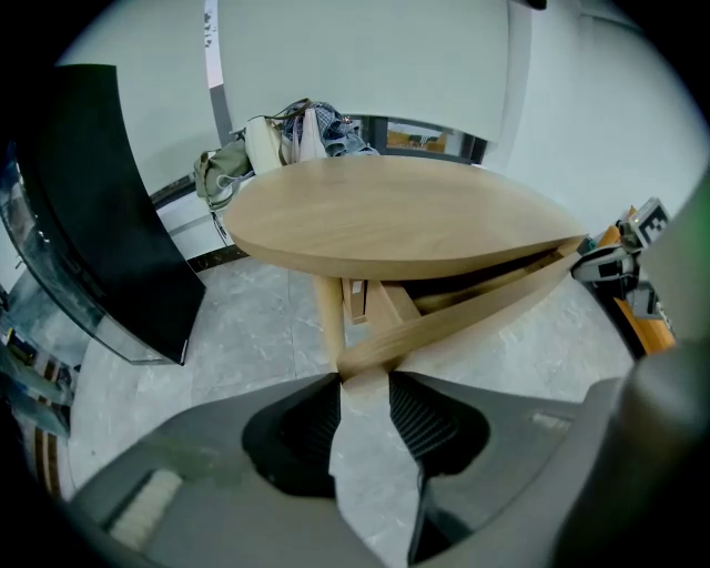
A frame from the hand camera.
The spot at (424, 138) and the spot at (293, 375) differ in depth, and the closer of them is the spot at (293, 375).
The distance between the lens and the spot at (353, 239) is 3.9 in.
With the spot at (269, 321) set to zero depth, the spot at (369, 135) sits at 8.3 in.
